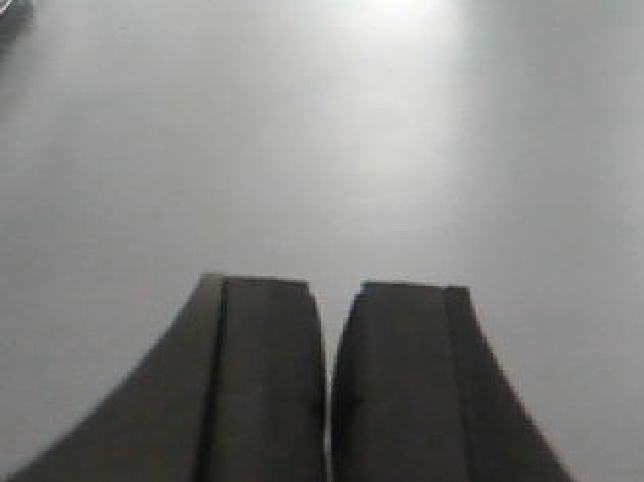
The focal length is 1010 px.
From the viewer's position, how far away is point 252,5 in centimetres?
290.3

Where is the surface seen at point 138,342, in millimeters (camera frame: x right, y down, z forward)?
(-287, 156, 1598)

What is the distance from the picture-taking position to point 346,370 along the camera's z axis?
0.12 metres

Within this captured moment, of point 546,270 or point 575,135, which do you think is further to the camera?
point 575,135

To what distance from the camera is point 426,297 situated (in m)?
0.13

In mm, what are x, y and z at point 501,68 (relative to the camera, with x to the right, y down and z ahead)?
(434, -415, 2402)

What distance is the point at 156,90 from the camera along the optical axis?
7.938ft

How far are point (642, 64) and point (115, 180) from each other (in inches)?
49.64

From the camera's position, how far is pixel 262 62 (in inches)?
99.68

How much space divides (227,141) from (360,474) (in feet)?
6.84

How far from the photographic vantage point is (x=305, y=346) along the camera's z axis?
11.9cm

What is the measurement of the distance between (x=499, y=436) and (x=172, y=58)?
2560 millimetres

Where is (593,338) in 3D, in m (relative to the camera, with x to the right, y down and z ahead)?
(0.407, 0.143, 1.547)

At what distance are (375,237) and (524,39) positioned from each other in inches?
38.94

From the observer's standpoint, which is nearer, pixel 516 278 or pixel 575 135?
pixel 516 278

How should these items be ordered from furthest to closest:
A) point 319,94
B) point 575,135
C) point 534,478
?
point 319,94 > point 575,135 > point 534,478

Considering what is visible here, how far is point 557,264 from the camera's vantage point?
67.23 inches

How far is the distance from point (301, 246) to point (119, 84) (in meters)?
0.90

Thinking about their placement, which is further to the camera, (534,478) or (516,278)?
(516,278)

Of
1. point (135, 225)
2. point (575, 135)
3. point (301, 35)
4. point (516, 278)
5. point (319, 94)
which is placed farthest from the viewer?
point (301, 35)

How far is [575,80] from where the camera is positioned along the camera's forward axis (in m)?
2.32

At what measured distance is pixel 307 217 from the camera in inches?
74.10

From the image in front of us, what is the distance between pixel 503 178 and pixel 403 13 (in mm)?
952
